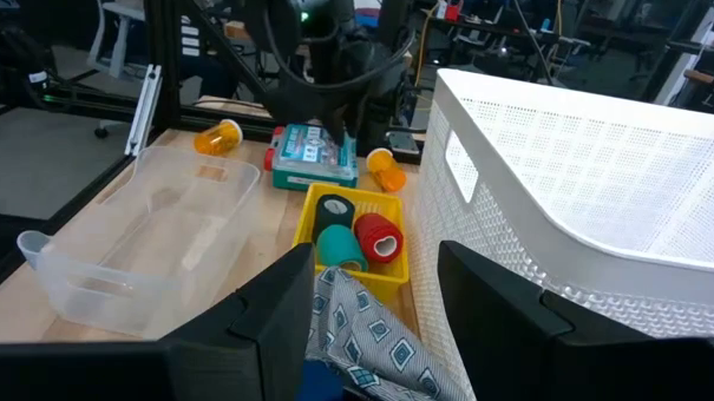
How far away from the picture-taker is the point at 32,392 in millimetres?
35

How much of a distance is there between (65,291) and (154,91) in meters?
0.389

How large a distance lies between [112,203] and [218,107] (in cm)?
36.3

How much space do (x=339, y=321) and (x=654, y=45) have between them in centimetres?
469.5

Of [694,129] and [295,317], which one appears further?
[694,129]

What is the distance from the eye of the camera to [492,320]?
7.7 centimetres

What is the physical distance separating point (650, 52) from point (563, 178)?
172.08 inches

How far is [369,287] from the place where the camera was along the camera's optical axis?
1.200ft

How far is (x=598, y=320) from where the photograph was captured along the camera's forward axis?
0.064 metres

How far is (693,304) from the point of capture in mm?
167

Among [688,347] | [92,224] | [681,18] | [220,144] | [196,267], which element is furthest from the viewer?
[681,18]

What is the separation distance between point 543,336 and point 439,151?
29.4 centimetres

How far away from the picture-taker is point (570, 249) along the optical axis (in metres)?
0.163

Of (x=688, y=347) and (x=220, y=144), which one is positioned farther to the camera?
(x=220, y=144)

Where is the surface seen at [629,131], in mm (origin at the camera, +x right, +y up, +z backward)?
(307, 78, -436)

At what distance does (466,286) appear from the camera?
0.088 meters

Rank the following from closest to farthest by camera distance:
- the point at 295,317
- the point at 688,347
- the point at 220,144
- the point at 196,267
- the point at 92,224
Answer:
1. the point at 688,347
2. the point at 295,317
3. the point at 196,267
4. the point at 92,224
5. the point at 220,144

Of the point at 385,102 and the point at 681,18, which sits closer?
the point at 385,102

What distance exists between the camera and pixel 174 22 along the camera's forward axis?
1.918 feet

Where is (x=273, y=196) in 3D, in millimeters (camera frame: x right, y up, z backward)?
(-119, 6, -544)

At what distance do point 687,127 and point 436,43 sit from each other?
348.8 cm

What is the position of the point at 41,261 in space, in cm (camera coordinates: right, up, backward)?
(-24.5, -4.7, -29.0)

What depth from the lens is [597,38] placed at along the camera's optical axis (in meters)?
3.796
